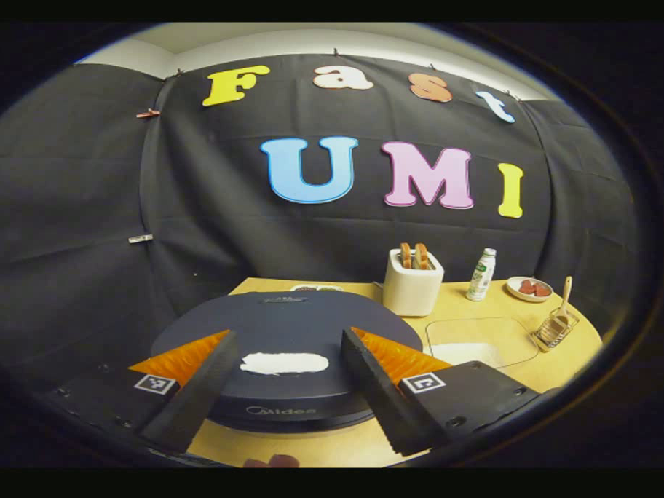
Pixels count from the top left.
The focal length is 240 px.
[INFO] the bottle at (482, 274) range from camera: 0.590 m
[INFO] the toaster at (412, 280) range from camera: 0.520 m
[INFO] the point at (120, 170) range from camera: 0.543 m
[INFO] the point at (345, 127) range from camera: 0.700 m
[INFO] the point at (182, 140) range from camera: 0.652 m
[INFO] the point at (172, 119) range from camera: 0.616 m
